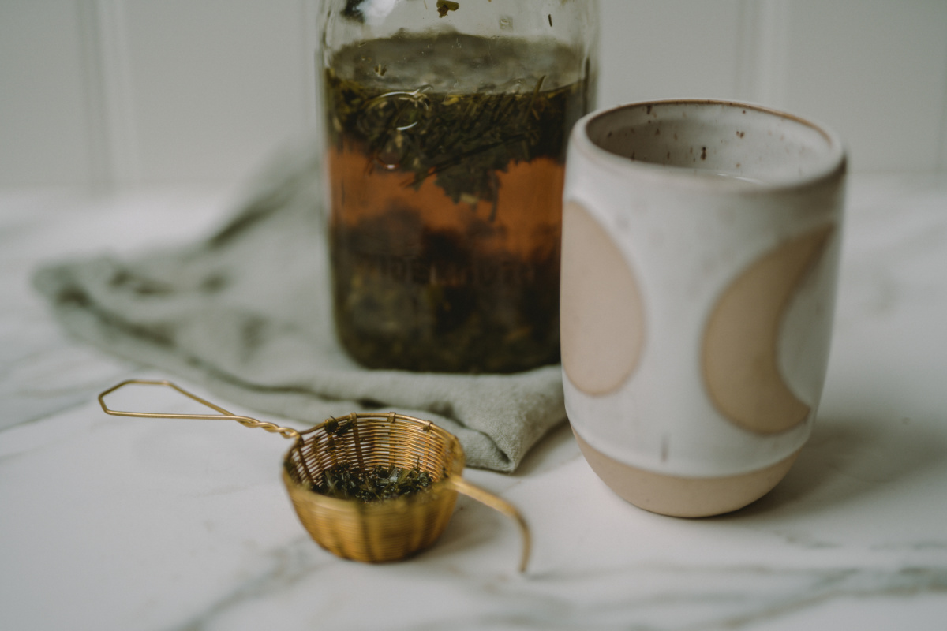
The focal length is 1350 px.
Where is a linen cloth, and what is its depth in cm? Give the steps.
Pixel: (280, 328)
Edge pixels: (53, 264), (557, 423)
Size in pixels = √((557 - 53)² + (423 - 264)²) = 528 px
Actual size ≈ 23.0 cm
Distance = focal length × actual size / size in pixels = 1350 × 23.0 / 528 = 58.8 cm
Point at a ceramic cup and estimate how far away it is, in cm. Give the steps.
Pixel: (697, 296)
Edge pixels: (683, 515), (709, 103)
Size in pixels = √((709 - 683)² + (515 - 103)²) = 413 px
Actual size ≈ 12.5 cm
Distance = focal length × actual size / size in pixels = 1350 × 12.5 / 413 = 40.9 cm
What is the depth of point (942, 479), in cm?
47.0
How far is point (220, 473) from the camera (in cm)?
48.0
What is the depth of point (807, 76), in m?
0.735
